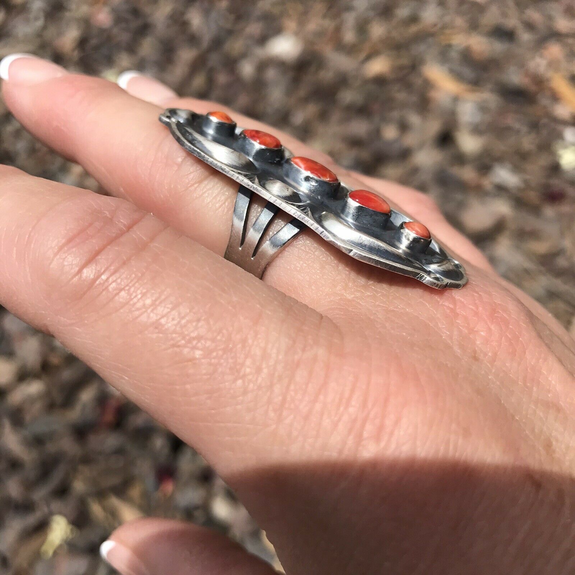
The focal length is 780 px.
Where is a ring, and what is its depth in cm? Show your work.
Position in the image: (306, 205)
Edges: (161, 122), (465, 283)
Span in pixels = sqrt((465 - 161)^2 + (283 - 122)^2) = 344 px
True span: about 5.3 cm
Distance from the camera = focal length * true span / span in pixels = 780 * 5.3 / 344 = 12.0 cm
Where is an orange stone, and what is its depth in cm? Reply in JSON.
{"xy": [314, 168], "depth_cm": 11.9}
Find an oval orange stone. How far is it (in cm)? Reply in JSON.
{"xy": [370, 201], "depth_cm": 11.6}
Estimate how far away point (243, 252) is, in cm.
12.2
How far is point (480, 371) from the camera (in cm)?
11.6
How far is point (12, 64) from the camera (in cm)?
15.2
